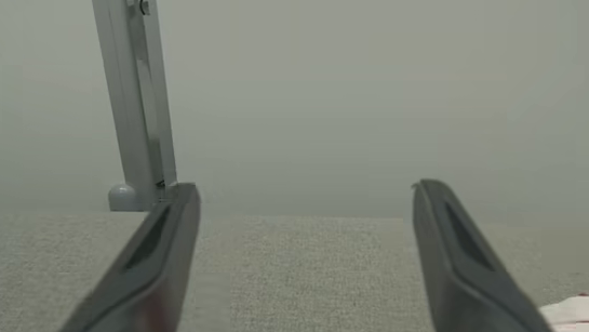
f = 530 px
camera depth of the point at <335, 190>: 72 centimetres
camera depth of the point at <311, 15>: 61 centimetres
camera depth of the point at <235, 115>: 68 centimetres
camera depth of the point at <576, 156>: 66 centimetres
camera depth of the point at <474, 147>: 67 centimetres
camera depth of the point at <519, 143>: 66 centimetres
